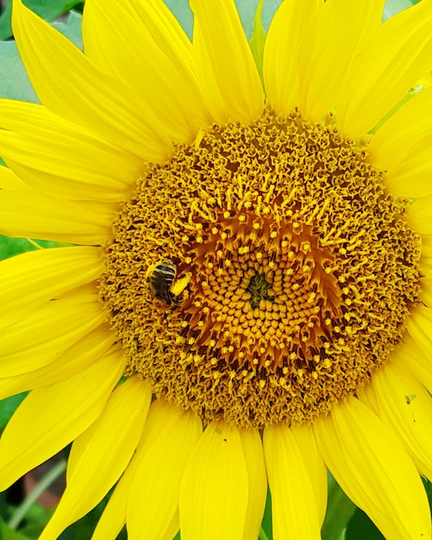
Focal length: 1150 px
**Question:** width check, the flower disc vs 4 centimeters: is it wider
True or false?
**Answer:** true

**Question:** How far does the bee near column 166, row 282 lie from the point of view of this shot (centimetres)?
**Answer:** 32.3 centimeters

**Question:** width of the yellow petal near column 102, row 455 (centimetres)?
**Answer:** 1.7 centimeters

